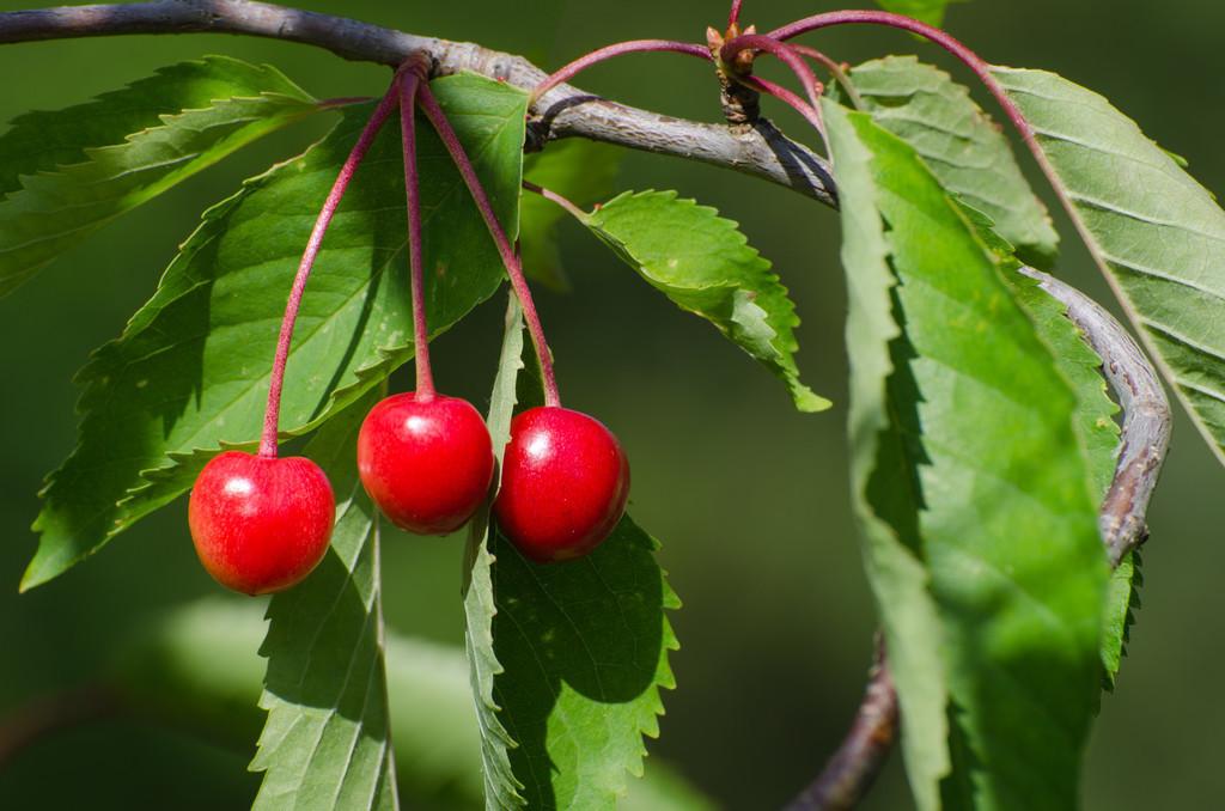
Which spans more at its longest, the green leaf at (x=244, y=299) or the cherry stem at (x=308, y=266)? The green leaf.
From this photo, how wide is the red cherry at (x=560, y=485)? 18 mm.
